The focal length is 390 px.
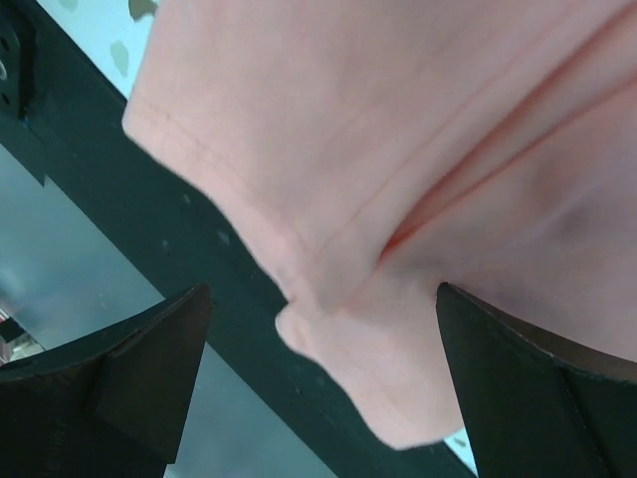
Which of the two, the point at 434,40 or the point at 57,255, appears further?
the point at 57,255

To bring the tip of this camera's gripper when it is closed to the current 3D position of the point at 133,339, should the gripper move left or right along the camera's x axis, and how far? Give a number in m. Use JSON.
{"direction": "left", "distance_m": 0.043}

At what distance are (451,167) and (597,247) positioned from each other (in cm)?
5.1

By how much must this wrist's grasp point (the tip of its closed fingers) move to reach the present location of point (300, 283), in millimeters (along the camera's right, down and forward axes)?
(-10, -2, 17)

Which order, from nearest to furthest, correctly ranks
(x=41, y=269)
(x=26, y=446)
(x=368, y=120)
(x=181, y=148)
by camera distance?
1. (x=26, y=446)
2. (x=368, y=120)
3. (x=181, y=148)
4. (x=41, y=269)

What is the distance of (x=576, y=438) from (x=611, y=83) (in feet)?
0.28

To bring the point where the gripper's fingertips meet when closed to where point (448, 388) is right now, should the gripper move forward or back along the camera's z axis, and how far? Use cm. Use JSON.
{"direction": "forward", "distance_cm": 3.1}

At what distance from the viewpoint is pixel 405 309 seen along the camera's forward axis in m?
0.17

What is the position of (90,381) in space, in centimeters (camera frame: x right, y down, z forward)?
(-4.5, 2.6, 7.3)

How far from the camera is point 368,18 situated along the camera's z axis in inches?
4.62

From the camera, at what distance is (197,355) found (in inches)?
5.25

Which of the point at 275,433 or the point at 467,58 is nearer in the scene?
the point at 467,58

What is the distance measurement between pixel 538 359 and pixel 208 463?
45.9cm

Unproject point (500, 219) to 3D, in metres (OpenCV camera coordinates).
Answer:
(0.058, -0.009, 0.131)

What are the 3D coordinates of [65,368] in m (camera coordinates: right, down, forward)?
(-0.047, 0.022, 0.069)

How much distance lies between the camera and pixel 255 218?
167 millimetres

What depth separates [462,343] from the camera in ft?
0.40

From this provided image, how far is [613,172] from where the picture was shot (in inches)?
4.23

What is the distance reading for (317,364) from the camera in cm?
22.7

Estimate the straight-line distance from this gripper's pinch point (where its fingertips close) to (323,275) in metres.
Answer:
0.01

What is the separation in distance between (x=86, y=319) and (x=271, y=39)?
1.185 ft

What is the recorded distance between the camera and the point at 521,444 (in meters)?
0.09

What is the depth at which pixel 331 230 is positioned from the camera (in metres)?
0.16

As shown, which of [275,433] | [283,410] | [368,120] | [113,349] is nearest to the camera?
[113,349]

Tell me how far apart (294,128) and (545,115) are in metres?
0.09

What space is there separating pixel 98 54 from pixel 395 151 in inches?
6.03
